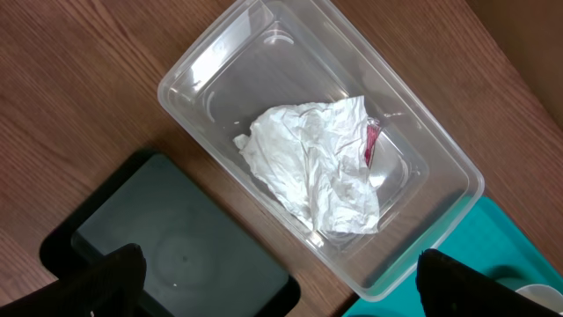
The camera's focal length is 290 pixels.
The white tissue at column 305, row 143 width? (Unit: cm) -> 13.3 centimetres.
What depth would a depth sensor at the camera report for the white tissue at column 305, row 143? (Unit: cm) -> 33.7 centimetres.
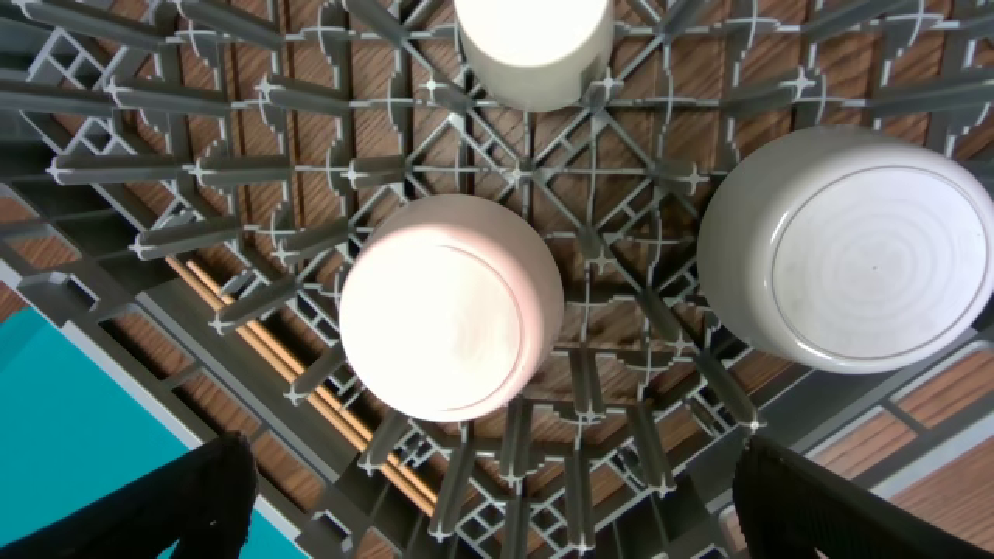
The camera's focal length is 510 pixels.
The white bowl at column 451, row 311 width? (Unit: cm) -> 9.9 centimetres.
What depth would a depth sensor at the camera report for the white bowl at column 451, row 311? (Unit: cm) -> 23.1 centimetres.
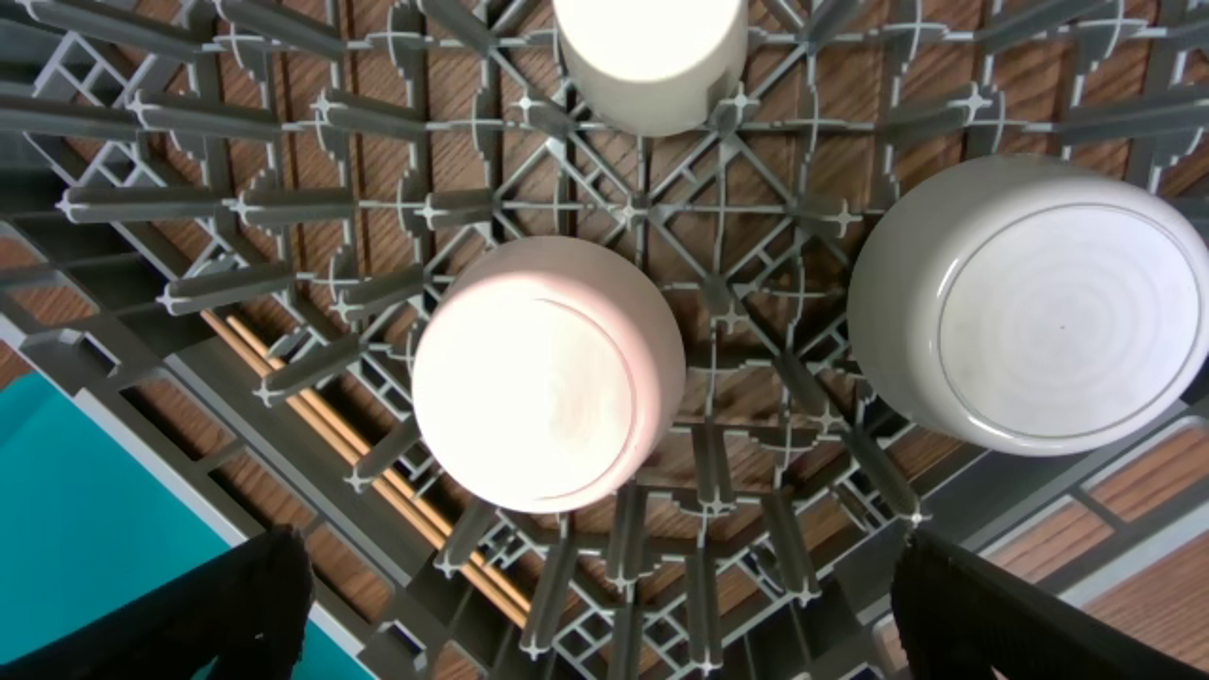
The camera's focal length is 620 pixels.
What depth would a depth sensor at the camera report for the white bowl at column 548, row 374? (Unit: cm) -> 23.0 centimetres.
